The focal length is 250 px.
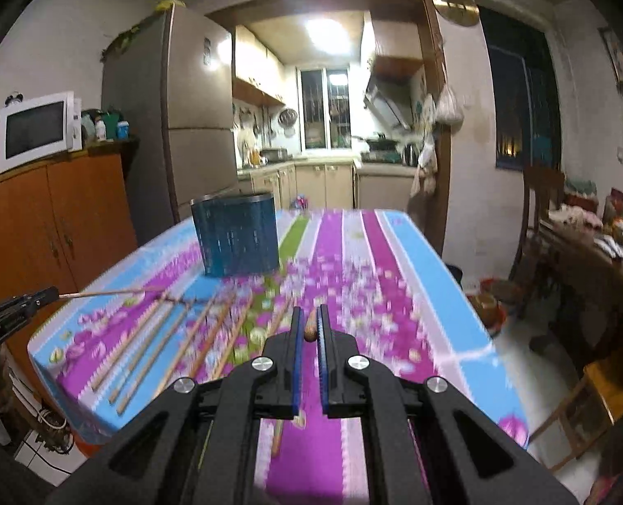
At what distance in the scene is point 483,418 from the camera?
4.8 cm

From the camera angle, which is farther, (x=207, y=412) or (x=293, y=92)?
(x=293, y=92)

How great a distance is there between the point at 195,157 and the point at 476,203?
1.68 m

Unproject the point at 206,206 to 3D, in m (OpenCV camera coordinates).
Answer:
(-0.174, -0.077, 0.389)

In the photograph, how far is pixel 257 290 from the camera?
0.40 meters

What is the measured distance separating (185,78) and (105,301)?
41.10 inches

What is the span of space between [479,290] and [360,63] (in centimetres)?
334.8

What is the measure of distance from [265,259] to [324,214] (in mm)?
398

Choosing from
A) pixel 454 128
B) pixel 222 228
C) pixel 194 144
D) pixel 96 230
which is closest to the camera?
pixel 222 228

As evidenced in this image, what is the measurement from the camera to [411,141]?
80.10 inches

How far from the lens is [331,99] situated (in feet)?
10.71

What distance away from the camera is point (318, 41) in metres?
2.21

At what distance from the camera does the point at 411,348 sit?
26.6 centimetres

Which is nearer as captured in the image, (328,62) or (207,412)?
(207,412)

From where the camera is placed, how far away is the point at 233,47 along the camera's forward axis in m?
1.55

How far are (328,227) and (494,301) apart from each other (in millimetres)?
1137

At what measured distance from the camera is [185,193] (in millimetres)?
1020

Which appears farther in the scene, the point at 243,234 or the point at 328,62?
the point at 328,62

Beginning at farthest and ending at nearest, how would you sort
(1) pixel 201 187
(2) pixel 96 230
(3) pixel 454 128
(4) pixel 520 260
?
(4) pixel 520 260, (3) pixel 454 128, (1) pixel 201 187, (2) pixel 96 230

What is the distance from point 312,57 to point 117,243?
338.8 centimetres

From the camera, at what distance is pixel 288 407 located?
0.07m

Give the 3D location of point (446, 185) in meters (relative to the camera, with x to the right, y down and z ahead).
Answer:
(0.850, -0.422, 1.384)

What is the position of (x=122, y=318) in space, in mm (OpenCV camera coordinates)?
(-315, 110, 323)
